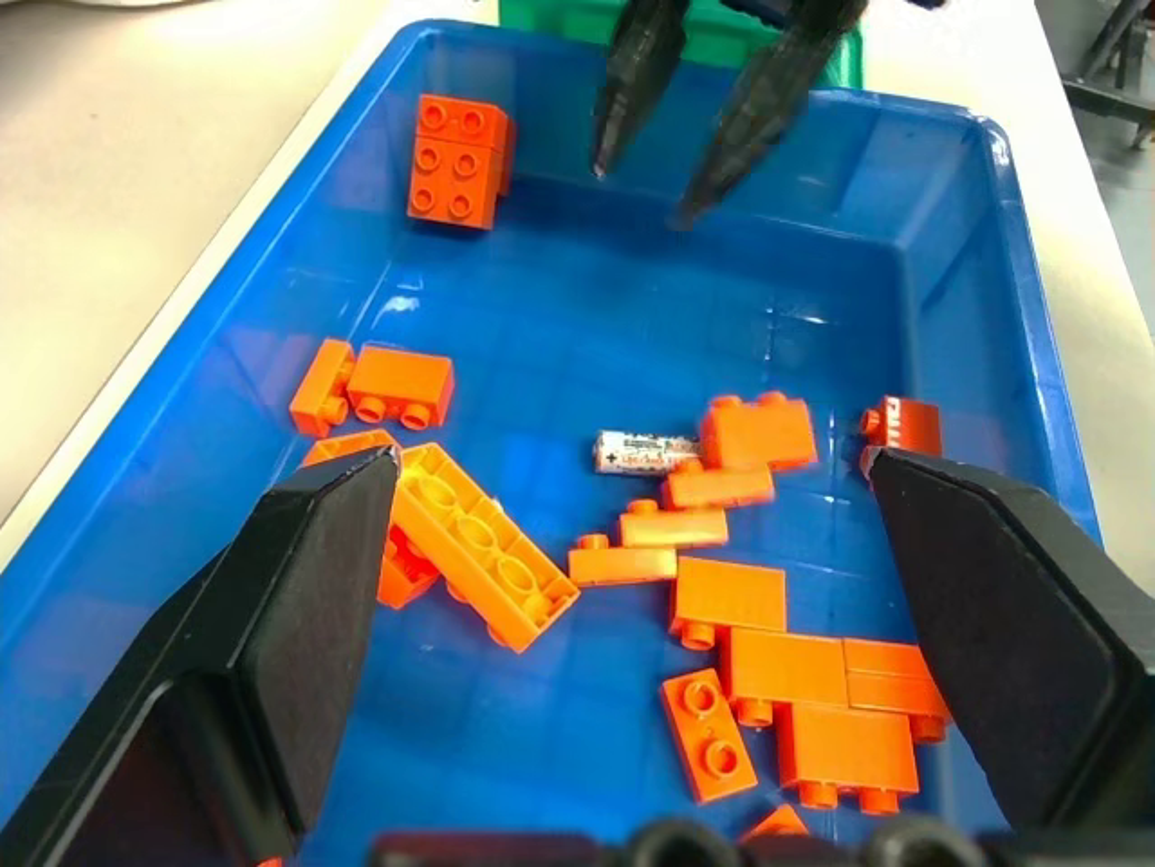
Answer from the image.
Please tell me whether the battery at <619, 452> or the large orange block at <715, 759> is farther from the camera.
My answer is the battery.
